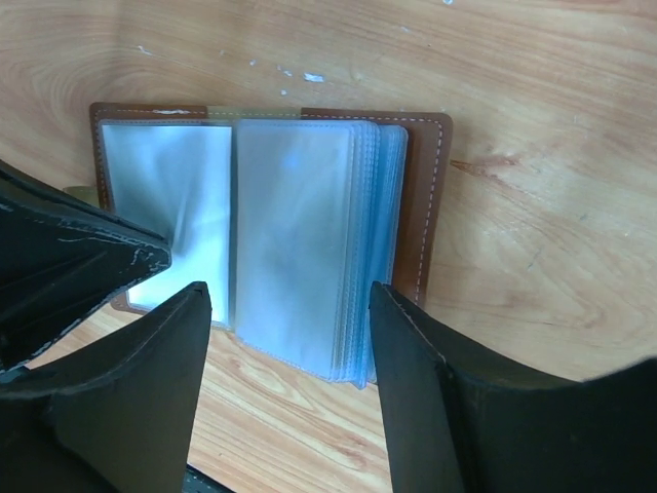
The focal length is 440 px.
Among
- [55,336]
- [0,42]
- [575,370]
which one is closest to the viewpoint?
[55,336]

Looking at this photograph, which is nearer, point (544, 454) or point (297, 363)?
point (544, 454)

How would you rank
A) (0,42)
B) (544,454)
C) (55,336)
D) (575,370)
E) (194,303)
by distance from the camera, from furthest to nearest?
(0,42) → (575,370) → (55,336) → (194,303) → (544,454)

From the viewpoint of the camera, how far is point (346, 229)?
0.157 metres

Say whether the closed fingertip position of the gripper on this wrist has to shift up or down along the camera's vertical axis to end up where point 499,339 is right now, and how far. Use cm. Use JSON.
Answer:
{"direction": "down", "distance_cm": 2.0}

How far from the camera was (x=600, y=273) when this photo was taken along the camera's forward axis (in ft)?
0.546

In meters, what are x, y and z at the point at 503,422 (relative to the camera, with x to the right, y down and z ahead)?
(0.021, 0.021, 0.055)

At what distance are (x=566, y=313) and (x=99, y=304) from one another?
181 mm

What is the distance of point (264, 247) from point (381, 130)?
0.063m

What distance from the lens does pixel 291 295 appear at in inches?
6.80

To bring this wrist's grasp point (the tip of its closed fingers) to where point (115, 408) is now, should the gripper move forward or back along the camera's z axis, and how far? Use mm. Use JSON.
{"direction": "back", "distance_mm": 79}

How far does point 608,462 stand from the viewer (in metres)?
0.043

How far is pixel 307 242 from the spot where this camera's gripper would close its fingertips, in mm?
27

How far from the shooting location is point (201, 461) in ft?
0.768

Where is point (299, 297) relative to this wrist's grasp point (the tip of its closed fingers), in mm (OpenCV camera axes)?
(8, 2, 23)

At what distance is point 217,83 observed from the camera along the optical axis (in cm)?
18.2

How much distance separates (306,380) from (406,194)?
0.321 feet

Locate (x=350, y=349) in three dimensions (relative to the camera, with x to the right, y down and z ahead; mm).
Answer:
(8, 39, 168)

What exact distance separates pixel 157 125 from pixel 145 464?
0.143 metres

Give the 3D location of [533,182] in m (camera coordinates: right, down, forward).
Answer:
(0.073, -0.023, 0.164)

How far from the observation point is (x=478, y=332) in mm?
182

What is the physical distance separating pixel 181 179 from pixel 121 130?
0.035m

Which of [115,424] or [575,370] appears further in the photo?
[575,370]

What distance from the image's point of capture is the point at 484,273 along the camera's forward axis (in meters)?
0.176

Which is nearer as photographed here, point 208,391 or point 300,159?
point 300,159

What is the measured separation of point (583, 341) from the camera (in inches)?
6.83

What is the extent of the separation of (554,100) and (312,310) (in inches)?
4.42
